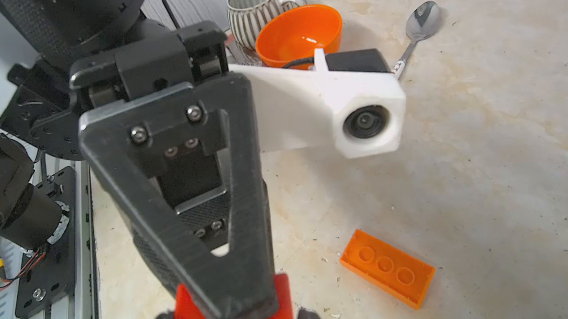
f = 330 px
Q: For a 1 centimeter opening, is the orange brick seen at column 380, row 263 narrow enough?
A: nope
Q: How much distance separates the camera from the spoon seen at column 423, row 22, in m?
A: 0.412 meters
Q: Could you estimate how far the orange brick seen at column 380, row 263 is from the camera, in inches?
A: 10.5 inches
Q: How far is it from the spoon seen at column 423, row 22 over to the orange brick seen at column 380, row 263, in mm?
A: 289 millimeters
